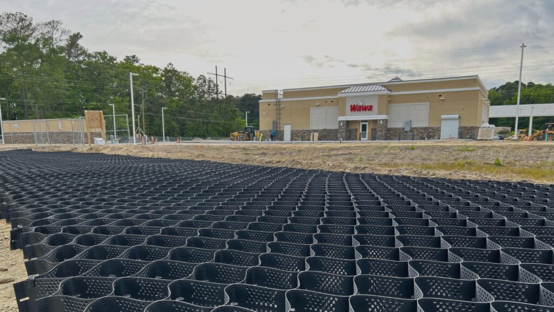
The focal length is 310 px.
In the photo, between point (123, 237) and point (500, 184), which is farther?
point (500, 184)

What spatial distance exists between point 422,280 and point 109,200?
6009 mm

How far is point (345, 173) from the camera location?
35.9 feet

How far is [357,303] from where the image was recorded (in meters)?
2.23

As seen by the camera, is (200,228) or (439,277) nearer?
(439,277)

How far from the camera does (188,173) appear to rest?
1049cm

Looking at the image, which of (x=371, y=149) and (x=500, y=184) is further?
(x=371, y=149)

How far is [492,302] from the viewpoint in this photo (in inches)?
83.2

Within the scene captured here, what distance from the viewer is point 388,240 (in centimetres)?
381

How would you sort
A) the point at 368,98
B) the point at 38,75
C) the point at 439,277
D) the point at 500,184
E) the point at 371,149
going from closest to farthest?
the point at 439,277, the point at 500,184, the point at 371,149, the point at 368,98, the point at 38,75

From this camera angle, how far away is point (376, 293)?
262 centimetres

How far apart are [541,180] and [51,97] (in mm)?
58368

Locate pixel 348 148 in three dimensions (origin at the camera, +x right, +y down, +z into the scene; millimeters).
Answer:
(5545, -607, 23875)

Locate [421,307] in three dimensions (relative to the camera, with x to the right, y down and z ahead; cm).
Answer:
(99, 104, 213)

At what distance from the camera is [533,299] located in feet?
7.96

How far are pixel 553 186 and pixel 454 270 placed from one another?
7.24 metres

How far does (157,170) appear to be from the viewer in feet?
36.3

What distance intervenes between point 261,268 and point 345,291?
78 cm

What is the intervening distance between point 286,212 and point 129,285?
2.90m

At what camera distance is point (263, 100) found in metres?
41.2

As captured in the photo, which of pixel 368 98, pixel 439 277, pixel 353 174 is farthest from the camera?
pixel 368 98

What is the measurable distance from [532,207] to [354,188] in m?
3.37

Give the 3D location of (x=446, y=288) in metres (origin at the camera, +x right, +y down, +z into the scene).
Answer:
(1.41, 1.10, 2.57)
